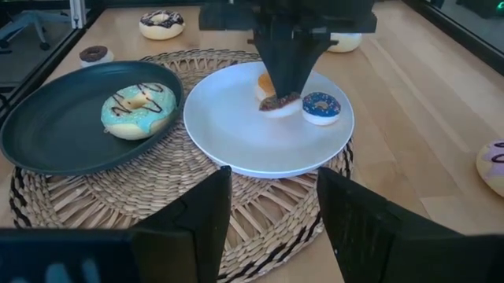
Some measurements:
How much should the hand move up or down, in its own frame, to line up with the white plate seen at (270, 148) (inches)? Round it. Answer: down: 2
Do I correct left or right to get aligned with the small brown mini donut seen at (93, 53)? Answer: left
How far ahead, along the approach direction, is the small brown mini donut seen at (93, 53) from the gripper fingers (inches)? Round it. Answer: 13
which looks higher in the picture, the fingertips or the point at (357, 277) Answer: The fingertips.
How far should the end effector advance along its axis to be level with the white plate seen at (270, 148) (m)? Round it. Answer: 0.16
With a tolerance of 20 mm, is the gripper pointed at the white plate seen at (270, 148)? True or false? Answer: False.
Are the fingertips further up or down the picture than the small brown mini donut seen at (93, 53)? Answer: Down.
